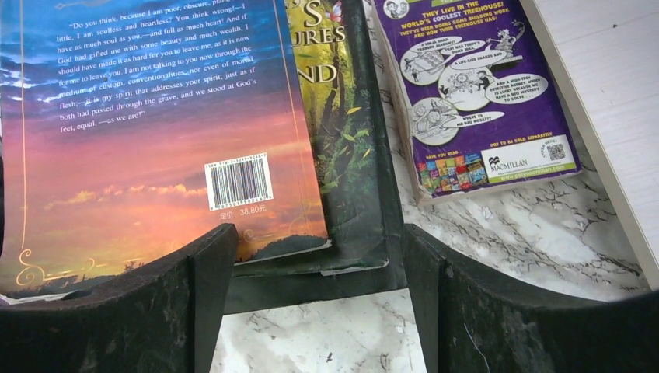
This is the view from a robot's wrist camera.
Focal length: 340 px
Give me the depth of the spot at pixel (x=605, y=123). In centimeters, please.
22.2 centimeters.
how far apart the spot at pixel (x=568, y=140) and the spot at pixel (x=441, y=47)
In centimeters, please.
12.8 centimeters.
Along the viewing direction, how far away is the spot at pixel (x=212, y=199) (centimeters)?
15.5 centimeters.
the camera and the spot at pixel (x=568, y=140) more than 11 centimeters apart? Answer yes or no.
Yes.
